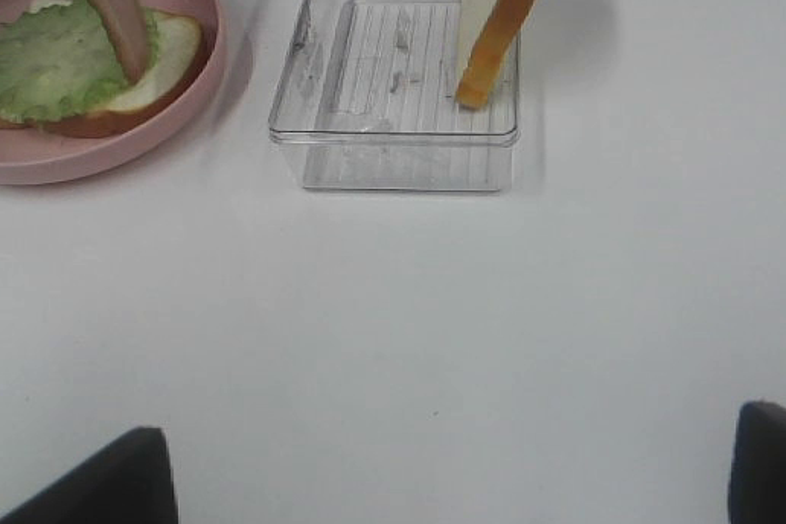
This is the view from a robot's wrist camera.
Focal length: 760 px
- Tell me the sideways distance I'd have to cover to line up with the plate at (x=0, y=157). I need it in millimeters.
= left: 248
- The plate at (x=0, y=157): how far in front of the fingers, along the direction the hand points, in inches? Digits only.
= 13.7
